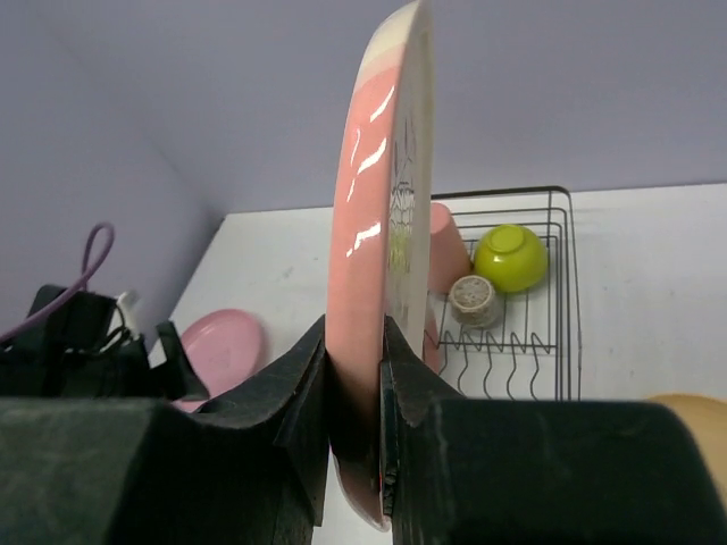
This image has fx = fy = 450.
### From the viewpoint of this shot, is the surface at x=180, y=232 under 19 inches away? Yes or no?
No.

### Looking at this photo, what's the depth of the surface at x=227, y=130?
Roughly 33.7 inches.

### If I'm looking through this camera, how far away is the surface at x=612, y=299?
Roughly 24.6 inches.

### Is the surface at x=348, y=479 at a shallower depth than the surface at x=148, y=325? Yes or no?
Yes.

